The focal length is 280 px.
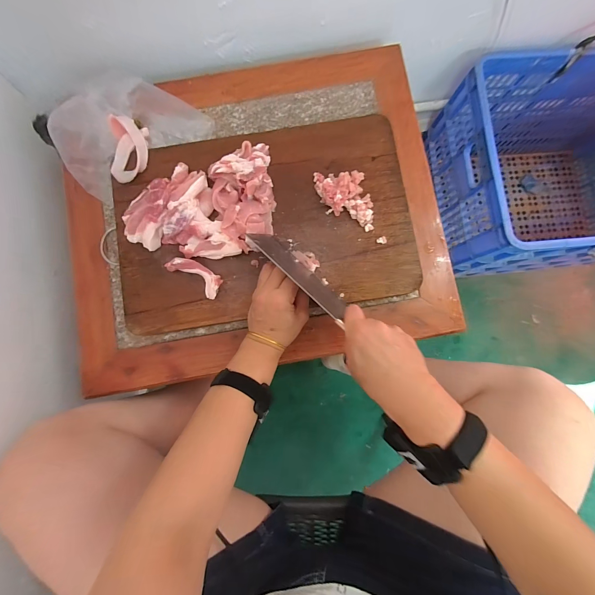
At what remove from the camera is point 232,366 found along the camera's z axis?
14.03 inches

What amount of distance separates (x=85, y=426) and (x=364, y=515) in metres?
0.407

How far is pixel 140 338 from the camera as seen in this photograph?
46.9 centimetres

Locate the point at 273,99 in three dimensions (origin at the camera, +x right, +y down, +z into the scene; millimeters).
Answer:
(-43, -351, 502)

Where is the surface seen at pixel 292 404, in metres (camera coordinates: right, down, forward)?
(-0.017, 0.342, 0.909)

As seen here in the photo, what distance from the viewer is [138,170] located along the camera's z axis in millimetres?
456

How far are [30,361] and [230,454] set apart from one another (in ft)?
1.389

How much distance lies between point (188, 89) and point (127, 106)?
110 millimetres

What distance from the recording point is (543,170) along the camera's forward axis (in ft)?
3.232

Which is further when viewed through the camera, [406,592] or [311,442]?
[311,442]

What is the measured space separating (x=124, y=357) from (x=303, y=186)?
41.0cm

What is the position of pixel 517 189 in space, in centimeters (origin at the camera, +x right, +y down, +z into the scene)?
(75.4, -36.9, 96.9)

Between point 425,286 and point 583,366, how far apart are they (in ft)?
2.849

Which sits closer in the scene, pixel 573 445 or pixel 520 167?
pixel 573 445

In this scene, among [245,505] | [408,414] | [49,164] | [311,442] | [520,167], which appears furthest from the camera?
[520,167]

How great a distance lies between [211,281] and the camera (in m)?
0.424

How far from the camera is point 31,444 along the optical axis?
0.337 metres

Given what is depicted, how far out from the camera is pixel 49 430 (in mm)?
351

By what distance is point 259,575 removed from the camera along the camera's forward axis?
14.37 inches

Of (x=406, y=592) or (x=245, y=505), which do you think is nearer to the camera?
(x=406, y=592)

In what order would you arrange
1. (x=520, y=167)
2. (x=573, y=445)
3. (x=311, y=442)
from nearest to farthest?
(x=573, y=445), (x=311, y=442), (x=520, y=167)

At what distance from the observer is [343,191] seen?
0.436 metres

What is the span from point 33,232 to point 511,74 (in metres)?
1.091
